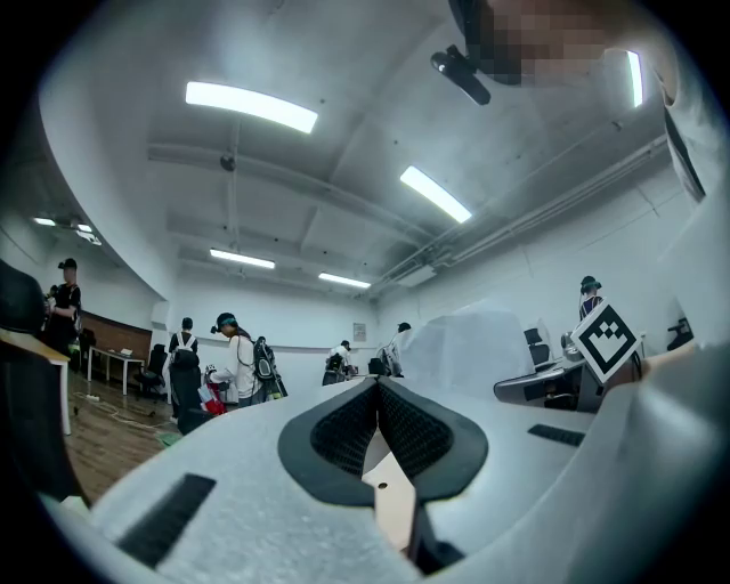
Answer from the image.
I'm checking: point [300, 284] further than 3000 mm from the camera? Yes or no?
yes
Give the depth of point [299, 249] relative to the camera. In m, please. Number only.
3.47
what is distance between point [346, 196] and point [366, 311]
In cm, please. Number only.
360
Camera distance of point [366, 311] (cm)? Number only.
540
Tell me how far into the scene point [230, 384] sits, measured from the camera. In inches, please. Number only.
113
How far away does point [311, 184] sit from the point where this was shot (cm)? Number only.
222
